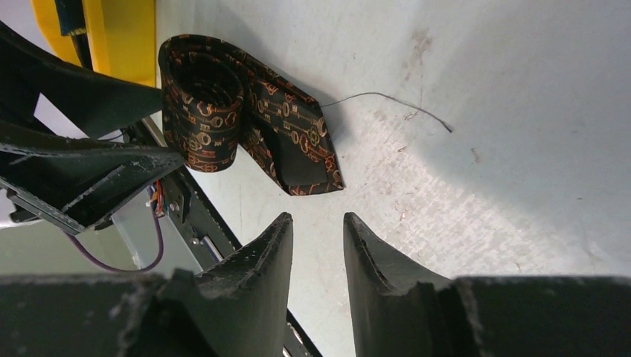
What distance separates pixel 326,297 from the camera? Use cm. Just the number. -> 26.2
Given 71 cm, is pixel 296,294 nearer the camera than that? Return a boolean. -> True
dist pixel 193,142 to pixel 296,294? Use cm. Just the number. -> 16.6
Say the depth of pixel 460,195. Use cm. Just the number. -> 15.3
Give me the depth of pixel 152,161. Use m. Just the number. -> 0.220
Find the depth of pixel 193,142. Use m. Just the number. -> 0.222
